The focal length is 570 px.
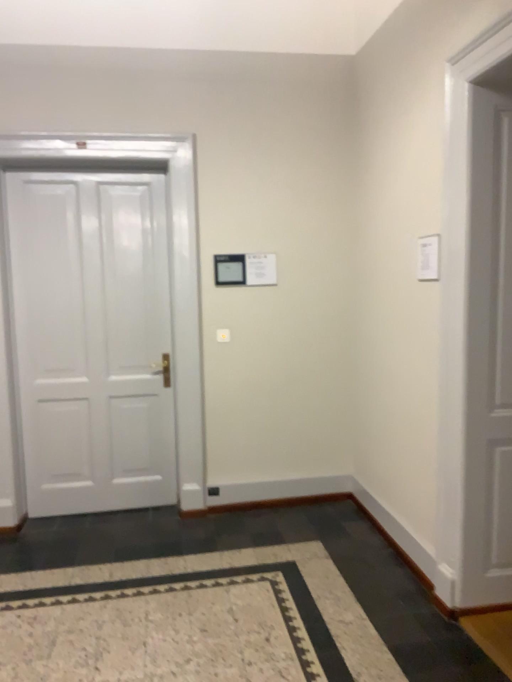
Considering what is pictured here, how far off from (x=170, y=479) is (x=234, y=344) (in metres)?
1.06

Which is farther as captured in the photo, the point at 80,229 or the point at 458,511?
the point at 80,229

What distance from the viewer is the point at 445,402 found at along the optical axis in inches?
105

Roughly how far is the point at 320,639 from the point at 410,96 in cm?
265

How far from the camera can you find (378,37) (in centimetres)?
342

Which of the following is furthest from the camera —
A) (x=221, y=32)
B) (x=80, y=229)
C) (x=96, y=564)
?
(x=80, y=229)

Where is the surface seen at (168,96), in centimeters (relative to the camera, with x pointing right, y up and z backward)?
(-55, 150, -362)

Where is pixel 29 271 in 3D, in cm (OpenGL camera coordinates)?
(-147, 40, -373)

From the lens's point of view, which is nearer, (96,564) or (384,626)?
(384,626)

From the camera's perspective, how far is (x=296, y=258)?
12.6 feet

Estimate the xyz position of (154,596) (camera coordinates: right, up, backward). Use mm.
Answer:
(-494, -1299, -2824)

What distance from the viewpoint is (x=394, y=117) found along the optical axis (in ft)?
10.5

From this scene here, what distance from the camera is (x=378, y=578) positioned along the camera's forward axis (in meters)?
2.95

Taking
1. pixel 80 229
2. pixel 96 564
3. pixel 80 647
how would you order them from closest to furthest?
1. pixel 80 647
2. pixel 96 564
3. pixel 80 229

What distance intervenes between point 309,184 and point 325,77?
0.70m

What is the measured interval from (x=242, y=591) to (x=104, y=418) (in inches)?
62.8

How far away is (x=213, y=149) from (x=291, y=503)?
7.94ft

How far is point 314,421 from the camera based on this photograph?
396cm

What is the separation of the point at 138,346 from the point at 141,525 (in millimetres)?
1178

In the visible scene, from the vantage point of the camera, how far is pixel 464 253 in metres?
2.48

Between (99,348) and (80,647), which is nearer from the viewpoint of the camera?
(80,647)

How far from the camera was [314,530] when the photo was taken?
3574 mm

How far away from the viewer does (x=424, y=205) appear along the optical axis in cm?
284
